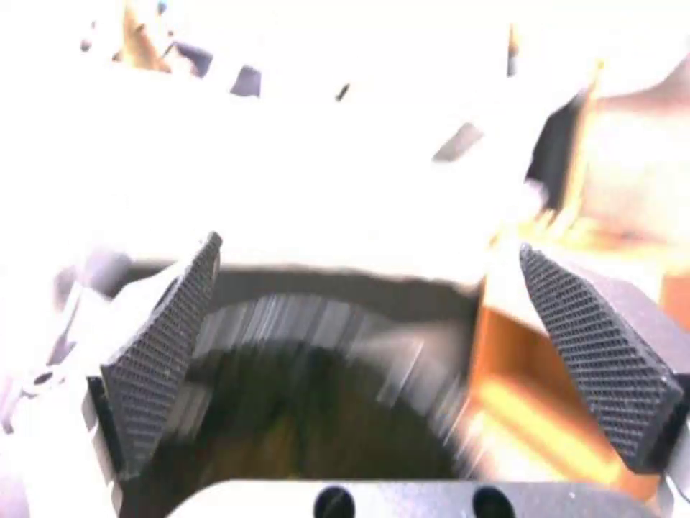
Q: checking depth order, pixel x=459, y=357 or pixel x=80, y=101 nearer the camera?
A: pixel x=80, y=101
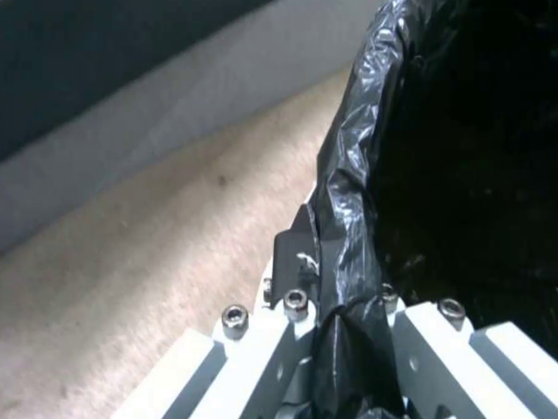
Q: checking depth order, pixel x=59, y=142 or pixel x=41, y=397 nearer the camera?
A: pixel x=41, y=397
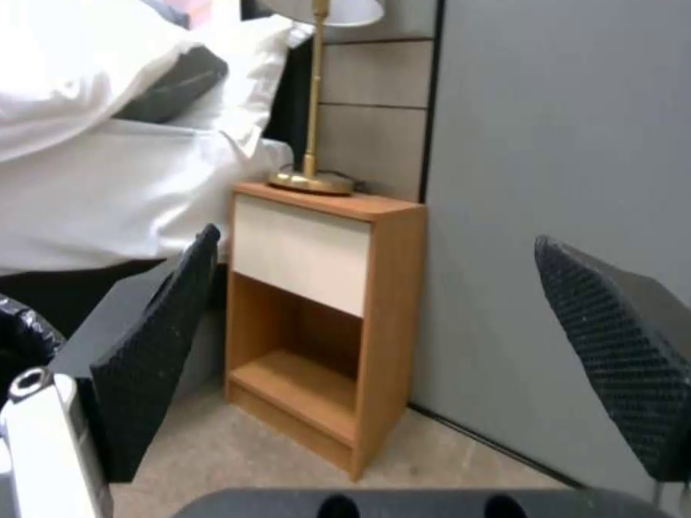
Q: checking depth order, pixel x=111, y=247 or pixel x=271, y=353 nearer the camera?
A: pixel x=111, y=247
